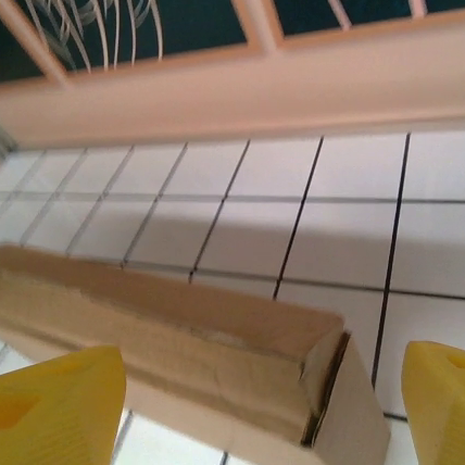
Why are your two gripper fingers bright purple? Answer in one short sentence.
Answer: The gripper fingers are actually yellow, not purple.
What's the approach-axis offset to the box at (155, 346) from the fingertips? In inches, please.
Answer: Close to 3.5 inches.
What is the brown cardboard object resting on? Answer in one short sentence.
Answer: It is resting on a white tiled surface with dark grout lines.
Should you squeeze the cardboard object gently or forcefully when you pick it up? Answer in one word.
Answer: Gently
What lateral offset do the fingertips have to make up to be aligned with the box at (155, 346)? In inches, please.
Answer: Roughly 2.0 inches left for the box at (155, 346).
